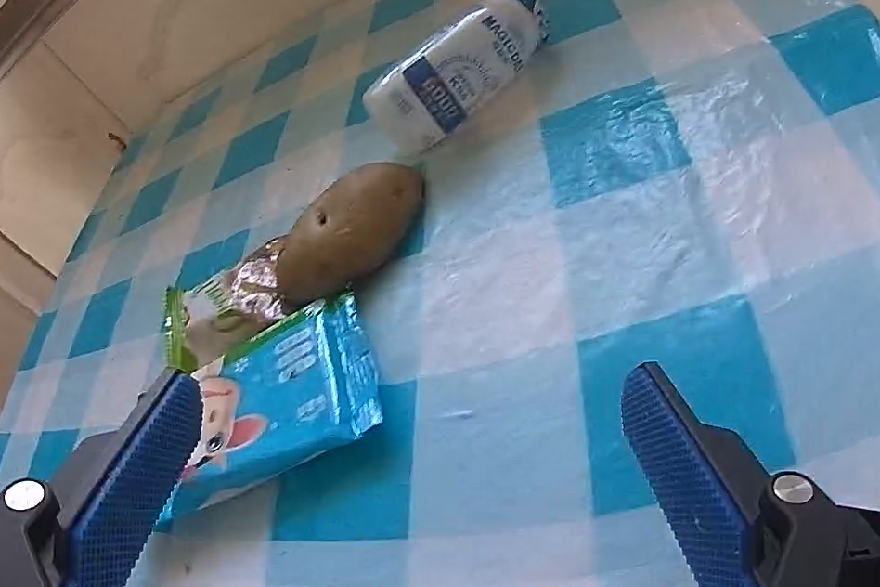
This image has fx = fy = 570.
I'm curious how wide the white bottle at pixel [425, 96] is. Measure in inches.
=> 1.5 in
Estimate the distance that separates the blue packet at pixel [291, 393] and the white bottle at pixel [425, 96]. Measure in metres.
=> 0.136 m
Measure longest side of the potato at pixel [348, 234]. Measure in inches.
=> 3.1 in
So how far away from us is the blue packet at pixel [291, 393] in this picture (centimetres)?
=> 19.8 cm
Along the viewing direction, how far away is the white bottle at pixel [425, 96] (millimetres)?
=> 247 mm
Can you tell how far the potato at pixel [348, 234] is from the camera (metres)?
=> 0.229 m
